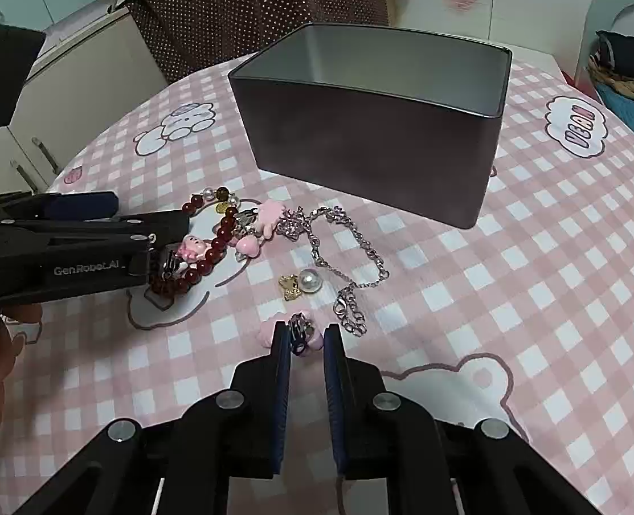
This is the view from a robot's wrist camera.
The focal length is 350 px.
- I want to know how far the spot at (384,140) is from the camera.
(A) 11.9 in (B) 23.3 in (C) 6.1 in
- (C)
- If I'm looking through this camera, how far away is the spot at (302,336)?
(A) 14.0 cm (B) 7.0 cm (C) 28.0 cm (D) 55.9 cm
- (A)
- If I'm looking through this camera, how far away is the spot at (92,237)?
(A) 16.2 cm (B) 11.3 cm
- (B)
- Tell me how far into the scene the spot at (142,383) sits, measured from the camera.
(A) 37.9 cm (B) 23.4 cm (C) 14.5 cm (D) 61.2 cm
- (C)
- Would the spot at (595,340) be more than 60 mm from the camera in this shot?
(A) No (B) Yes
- (B)
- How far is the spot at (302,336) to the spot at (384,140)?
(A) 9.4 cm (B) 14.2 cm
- (A)
